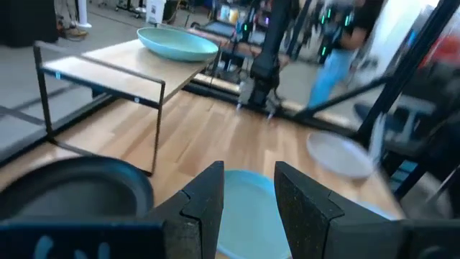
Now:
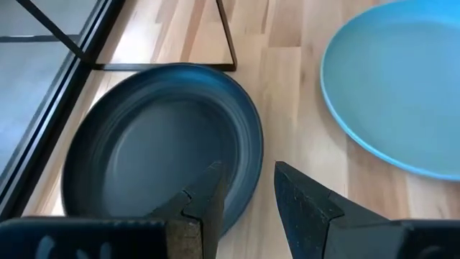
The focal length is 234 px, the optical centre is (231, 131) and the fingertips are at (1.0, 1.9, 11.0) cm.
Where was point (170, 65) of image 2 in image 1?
[111, 158]
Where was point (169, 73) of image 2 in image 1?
[108, 163]
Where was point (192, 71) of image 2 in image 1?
[125, 167]
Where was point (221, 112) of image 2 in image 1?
[130, 196]
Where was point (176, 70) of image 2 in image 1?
[113, 163]
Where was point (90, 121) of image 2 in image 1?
[34, 174]
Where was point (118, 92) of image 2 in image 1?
[65, 162]
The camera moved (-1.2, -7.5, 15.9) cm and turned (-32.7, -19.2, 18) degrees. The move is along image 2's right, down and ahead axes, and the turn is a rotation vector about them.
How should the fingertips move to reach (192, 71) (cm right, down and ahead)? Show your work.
Same point in image 1: (125, 167)
Lens distortion: small, but the point shifts too little to triangulate reliably
Depth ≈ 24.6 cm
Right of the camera = (x - centre x) * depth / focal length = (192 - 231) * 24.6 / 234 = -4.1 cm
Down from the camera = (y - centre y) * depth / focal length = (71 - 131) * 24.6 / 234 = -6.3 cm
From the fingertips = (right, down, depth) - fingertips = (-4.1, -6.3, 24.6) - (1.0, 1.9, 11.0) = (-5.1, -8.2, 13.6) cm
Between the fingers? no
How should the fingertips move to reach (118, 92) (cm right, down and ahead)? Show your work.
Same point in image 1: (65, 162)
Lens distortion: small
Without the rotation = (65, 162) rotated by (32.7, 19.2, -18) degrees = (155, 63)
Disparity in x = 155 - 118 = 37 px
Pixels from centre = 155 - 231 = -76 px
Depth = (focal length * move right - pixels from centre * move ahead) / disparity = (234 * (-1.2) - (-76) * 15.9) / 37 = (-280.8 - (-1208.4)) / 37 = 927.6 / 37 = 25.1 cm
Right of the camera ≈ -12.3 cm
Down from the camera ≈ -4.2 cm
From the fingertips = (right, down, depth) - fingertips = (-12.3, -4.2, 25.1) - (1.0, 1.9, 11.0) = (-13.3, -6.1, 14.1) cm
Between the fingers? no
